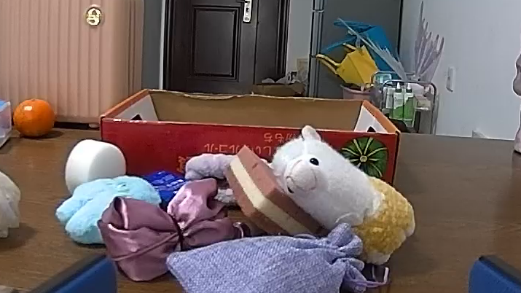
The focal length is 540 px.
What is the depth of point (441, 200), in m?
0.595
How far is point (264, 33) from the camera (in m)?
5.120
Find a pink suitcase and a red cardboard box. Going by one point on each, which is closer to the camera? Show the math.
Pink suitcase: pixel (56, 37), depth ≈ 78.5 cm
Red cardboard box: pixel (157, 129), depth ≈ 57.1 cm
Compare the depths: 57.1 < 78.5
Closer: red cardboard box
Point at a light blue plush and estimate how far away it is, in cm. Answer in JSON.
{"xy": [80, 211], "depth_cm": 42.6}
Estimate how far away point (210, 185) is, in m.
0.435
